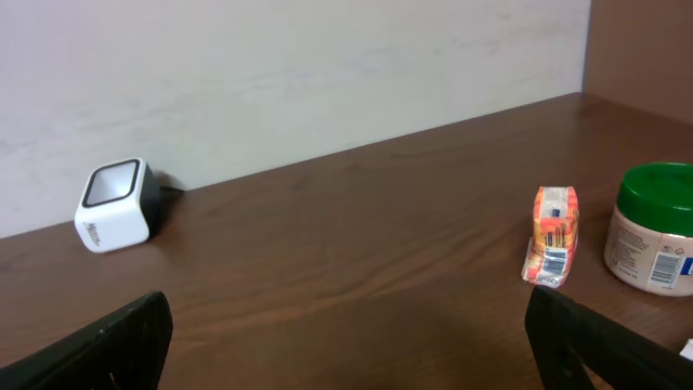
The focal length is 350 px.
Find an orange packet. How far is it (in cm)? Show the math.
Location: (552, 235)
Endpoints: (533, 232), (577, 240)
Span in the image = sqrt((577 - 533)^2 + (240 - 232)^2) = 45 px
Real span ≈ 3.3 cm
Depth = focal length * real span / span in the image = 350 * 3.3 / 45 = 25.7 cm
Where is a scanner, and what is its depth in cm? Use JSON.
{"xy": [114, 206], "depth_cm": 45.9}
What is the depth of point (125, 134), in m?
0.547
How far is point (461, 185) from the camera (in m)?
0.460
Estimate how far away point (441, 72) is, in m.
0.597
